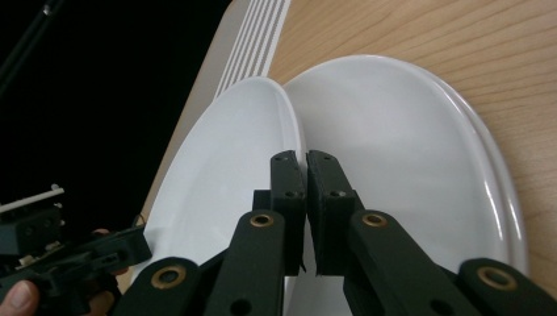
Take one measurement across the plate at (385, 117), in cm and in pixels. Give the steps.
Physical size ≈ 12.2 cm
Opposite edges: (325, 63), (528, 266)
Size in the image = sqrt((528 - 325)^2 + (266 - 63)^2) = 287 px
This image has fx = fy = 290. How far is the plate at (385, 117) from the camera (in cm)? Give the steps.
Depth = focal length * physical size / size in the image = 290 * 12.2 / 287 = 12.3 cm
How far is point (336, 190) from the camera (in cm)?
7.6
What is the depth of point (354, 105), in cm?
14.8
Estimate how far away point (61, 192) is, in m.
0.275
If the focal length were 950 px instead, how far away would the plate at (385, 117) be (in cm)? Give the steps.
Depth = focal length * physical size / size in the image = 950 * 12.2 / 287 = 40.4 cm
